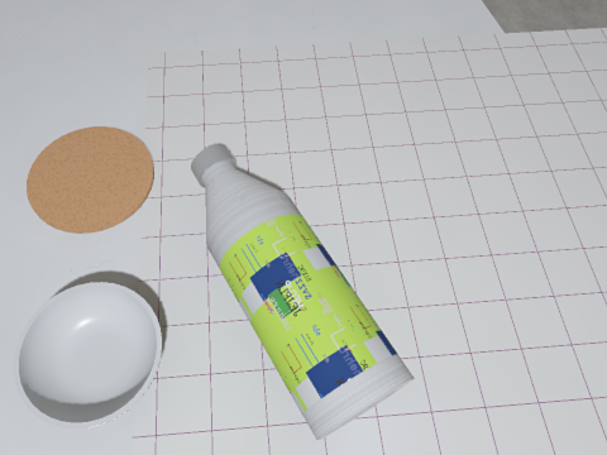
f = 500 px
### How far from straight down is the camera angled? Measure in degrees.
28

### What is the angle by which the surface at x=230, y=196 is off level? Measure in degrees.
30

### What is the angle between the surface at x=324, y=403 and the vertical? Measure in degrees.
45

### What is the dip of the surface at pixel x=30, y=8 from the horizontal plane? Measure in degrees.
0

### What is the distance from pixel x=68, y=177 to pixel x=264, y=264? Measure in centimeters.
18.8

